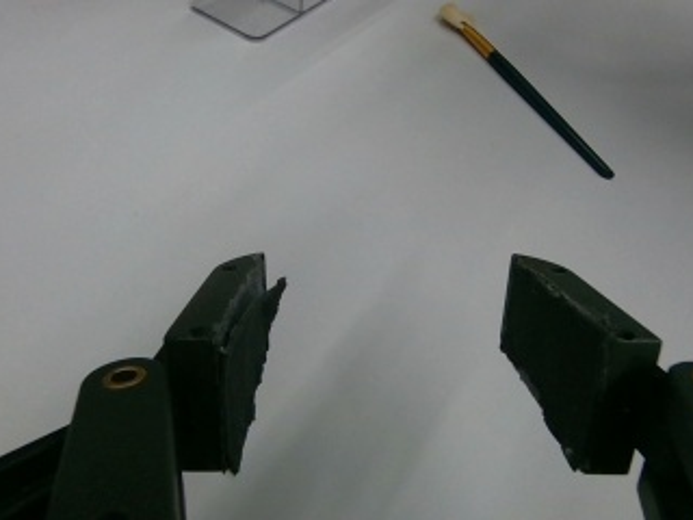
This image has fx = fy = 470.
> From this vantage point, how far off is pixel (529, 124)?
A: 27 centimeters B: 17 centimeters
A: 27 centimeters
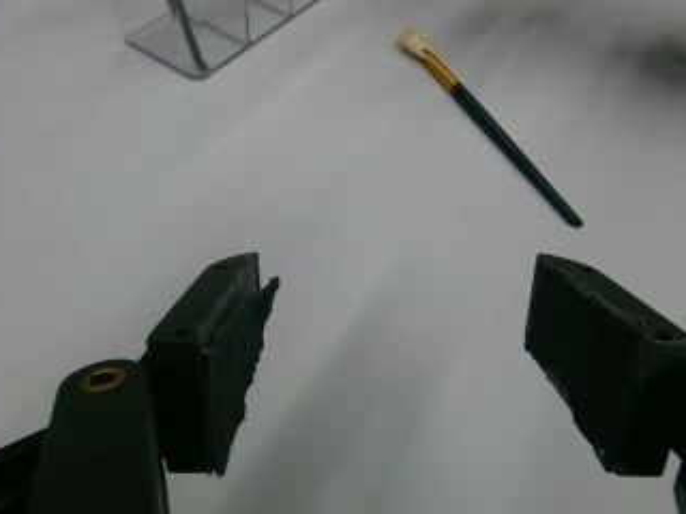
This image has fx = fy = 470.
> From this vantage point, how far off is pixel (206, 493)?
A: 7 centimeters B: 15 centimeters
B: 15 centimeters
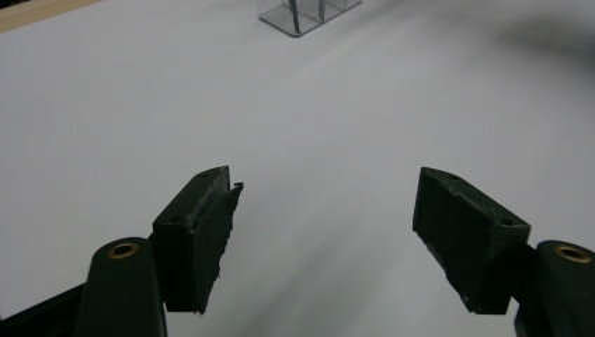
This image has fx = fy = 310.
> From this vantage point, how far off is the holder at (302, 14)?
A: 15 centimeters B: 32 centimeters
B: 32 centimeters
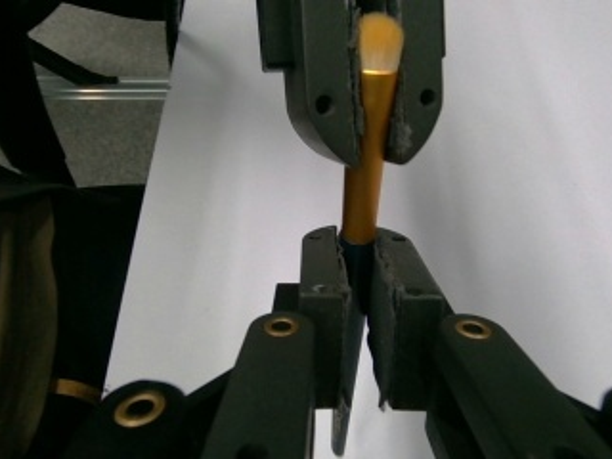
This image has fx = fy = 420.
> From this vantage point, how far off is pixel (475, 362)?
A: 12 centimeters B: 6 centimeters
B: 6 centimeters
